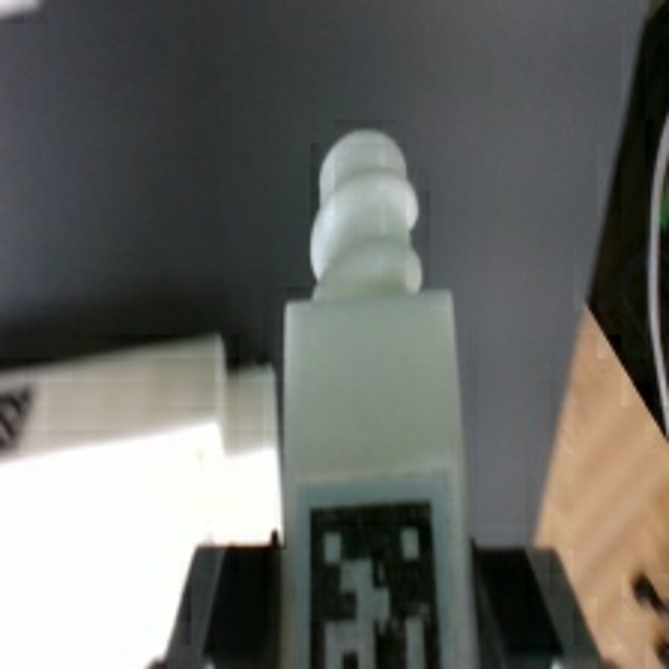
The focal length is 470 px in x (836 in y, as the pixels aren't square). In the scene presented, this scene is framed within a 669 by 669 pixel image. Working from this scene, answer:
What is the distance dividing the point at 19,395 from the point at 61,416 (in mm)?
18

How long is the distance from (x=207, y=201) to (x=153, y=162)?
0.066 ft

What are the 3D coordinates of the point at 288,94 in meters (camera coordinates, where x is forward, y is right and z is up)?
(0.171, -0.019, 0.048)

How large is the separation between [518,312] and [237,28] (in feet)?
0.487

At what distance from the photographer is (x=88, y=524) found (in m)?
0.212

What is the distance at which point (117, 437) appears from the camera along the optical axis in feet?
0.574

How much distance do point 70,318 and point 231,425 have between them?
6.6 cm

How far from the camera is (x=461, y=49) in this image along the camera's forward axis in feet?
0.584

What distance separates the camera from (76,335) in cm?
18.7

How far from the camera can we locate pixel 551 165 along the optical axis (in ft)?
0.667

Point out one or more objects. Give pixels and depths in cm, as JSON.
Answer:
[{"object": "tag", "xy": [13, 416], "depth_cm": 17.4}]

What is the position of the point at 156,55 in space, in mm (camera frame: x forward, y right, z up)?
(158, -61, 52)

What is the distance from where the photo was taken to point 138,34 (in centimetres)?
15.5

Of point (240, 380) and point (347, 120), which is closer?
point (347, 120)

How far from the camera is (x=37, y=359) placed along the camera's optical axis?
0.187m

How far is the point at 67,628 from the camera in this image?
233mm

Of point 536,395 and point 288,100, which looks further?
point 536,395
